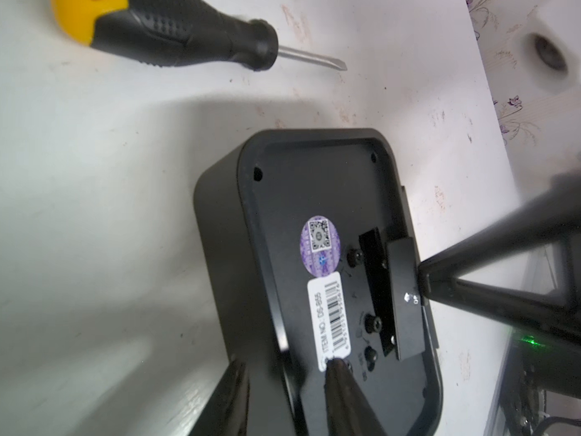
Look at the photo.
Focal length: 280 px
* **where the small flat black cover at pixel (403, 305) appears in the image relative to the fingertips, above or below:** above
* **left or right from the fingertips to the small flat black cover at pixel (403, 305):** right
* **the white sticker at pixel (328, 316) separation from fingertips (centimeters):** 2.5
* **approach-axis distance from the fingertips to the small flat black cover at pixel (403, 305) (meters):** 0.039
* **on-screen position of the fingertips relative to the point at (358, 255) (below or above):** below
